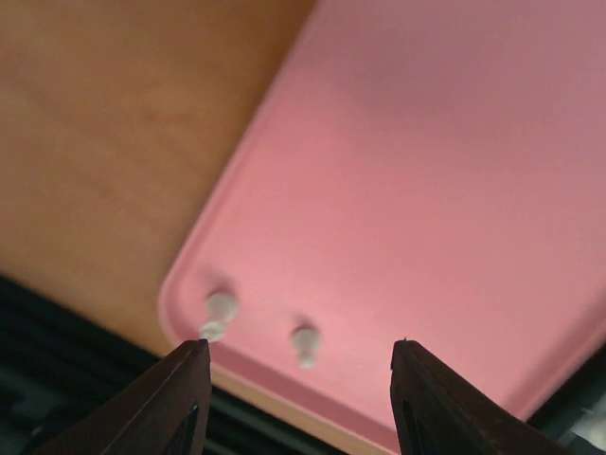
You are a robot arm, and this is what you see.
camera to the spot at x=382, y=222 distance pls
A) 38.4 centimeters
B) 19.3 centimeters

B

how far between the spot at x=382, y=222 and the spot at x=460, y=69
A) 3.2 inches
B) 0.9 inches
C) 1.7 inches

A

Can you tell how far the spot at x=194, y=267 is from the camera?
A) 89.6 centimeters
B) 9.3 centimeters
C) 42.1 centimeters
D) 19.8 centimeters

D

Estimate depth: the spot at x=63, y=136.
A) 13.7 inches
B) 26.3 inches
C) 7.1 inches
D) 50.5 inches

C

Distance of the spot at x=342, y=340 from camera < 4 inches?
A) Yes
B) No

B

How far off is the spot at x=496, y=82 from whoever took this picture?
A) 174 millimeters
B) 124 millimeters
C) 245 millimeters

A

